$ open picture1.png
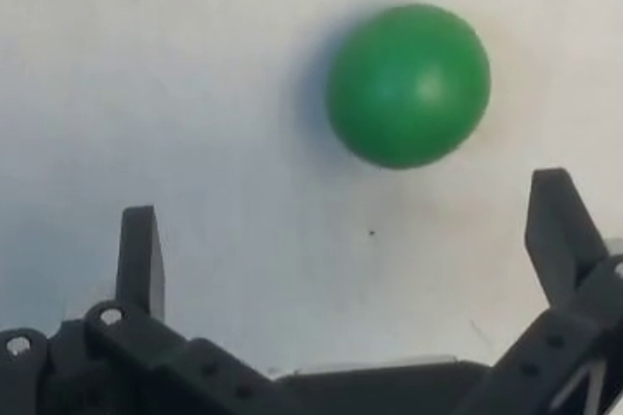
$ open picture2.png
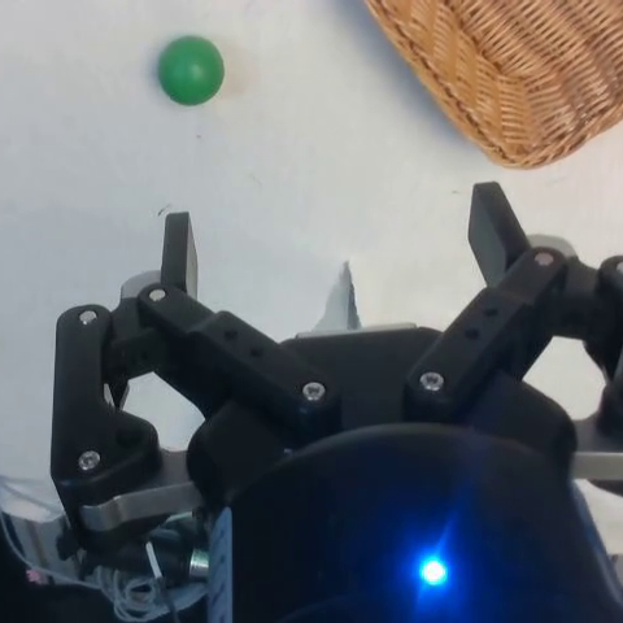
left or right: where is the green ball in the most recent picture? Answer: left
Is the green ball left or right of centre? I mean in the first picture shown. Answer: right
